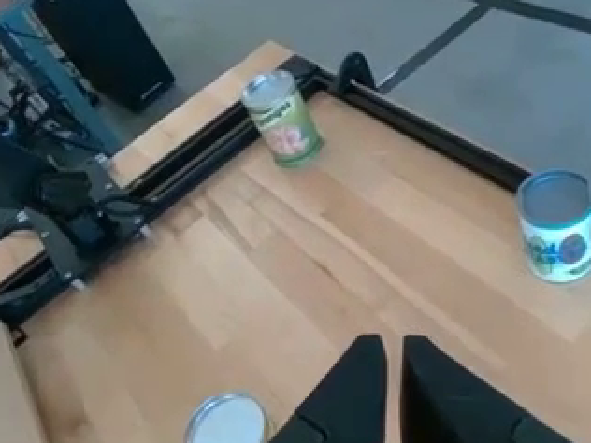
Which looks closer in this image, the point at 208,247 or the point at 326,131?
the point at 208,247

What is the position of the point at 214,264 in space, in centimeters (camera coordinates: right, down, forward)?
(-9.4, 5.1, 71.8)

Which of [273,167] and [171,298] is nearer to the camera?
[171,298]

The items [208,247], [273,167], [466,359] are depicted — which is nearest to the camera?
[466,359]

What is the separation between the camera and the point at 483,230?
1.969 ft

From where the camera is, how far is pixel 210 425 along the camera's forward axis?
462mm

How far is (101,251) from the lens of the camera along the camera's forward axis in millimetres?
785

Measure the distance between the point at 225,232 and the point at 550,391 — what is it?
0.420 metres

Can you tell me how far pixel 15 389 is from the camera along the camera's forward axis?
64.0 cm

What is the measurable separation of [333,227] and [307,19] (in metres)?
2.300

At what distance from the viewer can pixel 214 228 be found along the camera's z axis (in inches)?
29.85

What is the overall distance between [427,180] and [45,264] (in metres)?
0.508

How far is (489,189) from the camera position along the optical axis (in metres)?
0.632

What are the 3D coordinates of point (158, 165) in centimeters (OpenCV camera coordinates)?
(-19.0, -7.7, 86.4)

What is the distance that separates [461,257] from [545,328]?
11.3cm

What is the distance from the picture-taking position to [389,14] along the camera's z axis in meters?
2.562

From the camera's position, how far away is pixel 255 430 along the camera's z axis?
0.445 metres

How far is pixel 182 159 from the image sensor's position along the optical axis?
2.822ft

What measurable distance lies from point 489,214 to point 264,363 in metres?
0.273

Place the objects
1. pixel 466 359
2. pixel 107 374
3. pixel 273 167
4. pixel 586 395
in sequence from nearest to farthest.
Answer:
pixel 586 395 < pixel 466 359 < pixel 107 374 < pixel 273 167

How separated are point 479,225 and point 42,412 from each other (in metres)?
0.511

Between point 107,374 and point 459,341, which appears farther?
point 107,374

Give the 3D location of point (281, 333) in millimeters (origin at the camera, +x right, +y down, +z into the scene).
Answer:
(-13, 114, 614)
